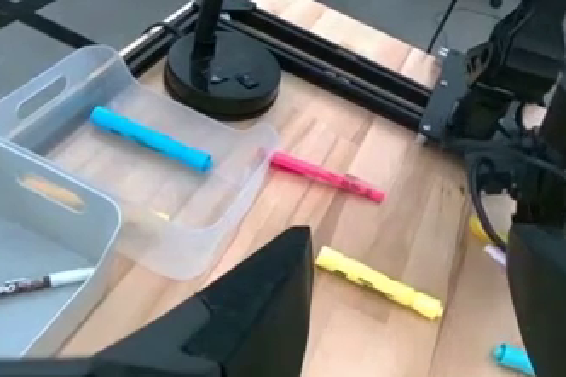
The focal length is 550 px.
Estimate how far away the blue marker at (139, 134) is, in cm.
51.2
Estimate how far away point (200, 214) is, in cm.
49.6
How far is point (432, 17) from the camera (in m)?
2.85
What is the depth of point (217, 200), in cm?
51.3
